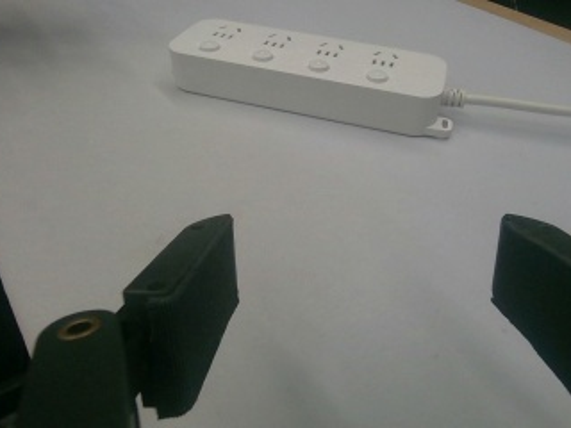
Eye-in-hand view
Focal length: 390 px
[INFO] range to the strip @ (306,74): 10.4 in
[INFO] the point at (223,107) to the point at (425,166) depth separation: 1.9 in
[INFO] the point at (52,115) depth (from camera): 11.2 in
